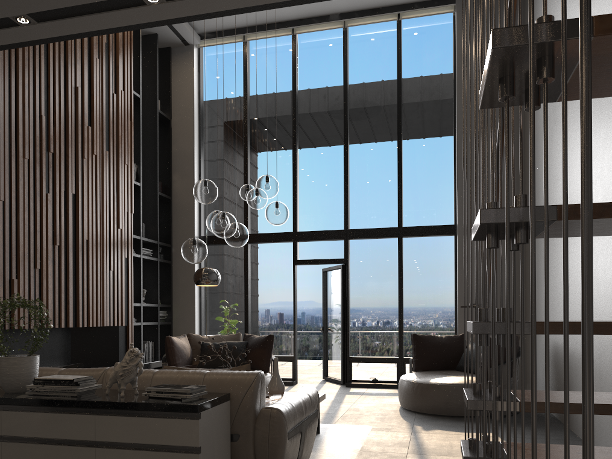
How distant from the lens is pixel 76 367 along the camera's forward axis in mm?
3485

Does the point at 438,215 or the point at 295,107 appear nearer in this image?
the point at 438,215

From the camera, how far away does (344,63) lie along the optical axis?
9048mm

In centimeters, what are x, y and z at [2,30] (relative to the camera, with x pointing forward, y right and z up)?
(300, -161, 104)

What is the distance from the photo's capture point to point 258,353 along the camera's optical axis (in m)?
6.75

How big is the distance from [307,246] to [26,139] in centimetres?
441

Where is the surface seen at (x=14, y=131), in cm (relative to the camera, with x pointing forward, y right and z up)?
(570, -302, 99)

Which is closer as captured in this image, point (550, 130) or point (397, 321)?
point (550, 130)

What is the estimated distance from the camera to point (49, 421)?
2.62 metres

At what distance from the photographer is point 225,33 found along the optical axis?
9550 millimetres

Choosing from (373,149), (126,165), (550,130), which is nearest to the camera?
(550,130)

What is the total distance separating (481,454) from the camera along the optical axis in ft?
5.39

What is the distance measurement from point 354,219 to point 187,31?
4065 mm

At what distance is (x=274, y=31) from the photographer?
939cm

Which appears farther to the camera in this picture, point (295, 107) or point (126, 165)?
point (295, 107)

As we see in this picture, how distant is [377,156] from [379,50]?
1691 mm

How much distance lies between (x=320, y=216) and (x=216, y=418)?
251 inches

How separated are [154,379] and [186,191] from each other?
257 inches

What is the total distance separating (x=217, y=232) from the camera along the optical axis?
4.71 m

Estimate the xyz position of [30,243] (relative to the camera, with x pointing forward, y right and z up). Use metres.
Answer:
(5.73, -2.96, -0.15)

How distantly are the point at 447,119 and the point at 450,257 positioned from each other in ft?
7.09

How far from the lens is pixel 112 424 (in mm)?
2535

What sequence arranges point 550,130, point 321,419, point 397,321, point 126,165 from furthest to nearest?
point 397,321, point 126,165, point 550,130, point 321,419
